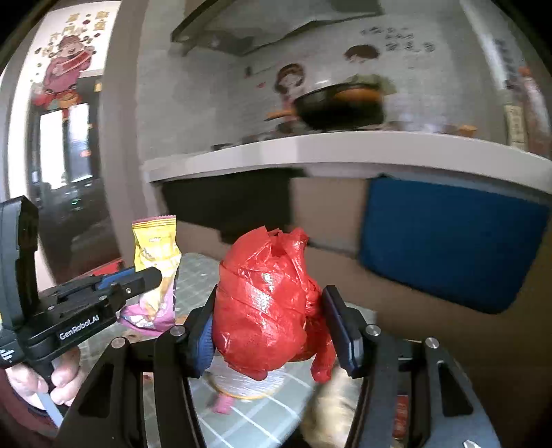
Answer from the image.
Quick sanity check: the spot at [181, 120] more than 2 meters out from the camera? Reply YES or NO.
NO

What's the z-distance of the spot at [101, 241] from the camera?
1.050 meters

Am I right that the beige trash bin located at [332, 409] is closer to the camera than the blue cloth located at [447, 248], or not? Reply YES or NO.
YES

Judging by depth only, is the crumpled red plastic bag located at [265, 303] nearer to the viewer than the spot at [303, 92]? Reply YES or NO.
YES

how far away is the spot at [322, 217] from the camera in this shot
0.420 meters

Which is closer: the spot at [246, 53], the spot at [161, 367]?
the spot at [161, 367]

